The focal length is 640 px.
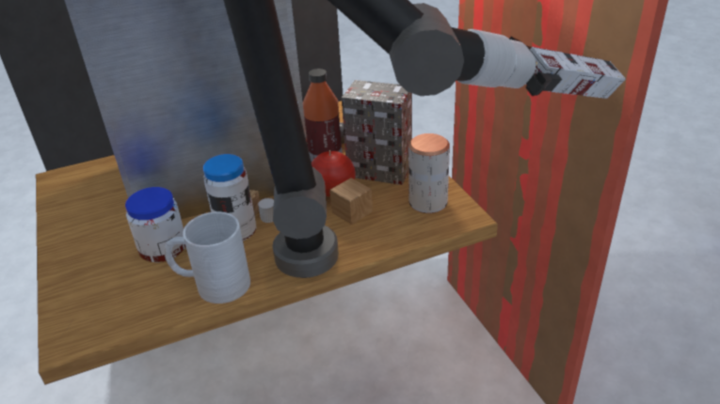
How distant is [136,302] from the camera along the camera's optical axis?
0.938 m

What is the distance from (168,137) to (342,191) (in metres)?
0.288

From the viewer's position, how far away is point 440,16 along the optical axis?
0.701m

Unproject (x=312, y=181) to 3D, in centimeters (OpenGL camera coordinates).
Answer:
(-6.6, 2.9, -90.2)

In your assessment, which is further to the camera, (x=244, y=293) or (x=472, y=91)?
(x=472, y=91)

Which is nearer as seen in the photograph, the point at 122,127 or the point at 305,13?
the point at 122,127

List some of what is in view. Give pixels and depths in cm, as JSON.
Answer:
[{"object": "bottle", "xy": [321, 116], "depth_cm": 110.8}, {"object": "jar", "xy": [154, 223], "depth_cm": 95.7}, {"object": "mug", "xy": [214, 261], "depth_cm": 88.0}]

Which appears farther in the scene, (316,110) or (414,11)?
(316,110)

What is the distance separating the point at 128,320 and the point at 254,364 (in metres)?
0.830

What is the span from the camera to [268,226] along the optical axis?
1.067 metres

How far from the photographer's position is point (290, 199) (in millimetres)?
881

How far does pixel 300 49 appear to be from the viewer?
1.530m

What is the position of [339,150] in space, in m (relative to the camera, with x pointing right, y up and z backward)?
(-0.038, 0.094, -1.169)

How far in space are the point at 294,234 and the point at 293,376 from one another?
33.30 inches

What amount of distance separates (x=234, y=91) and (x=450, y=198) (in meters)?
0.404

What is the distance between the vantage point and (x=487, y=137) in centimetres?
146.5

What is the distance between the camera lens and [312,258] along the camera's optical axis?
3.094 feet

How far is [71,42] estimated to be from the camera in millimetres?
1320
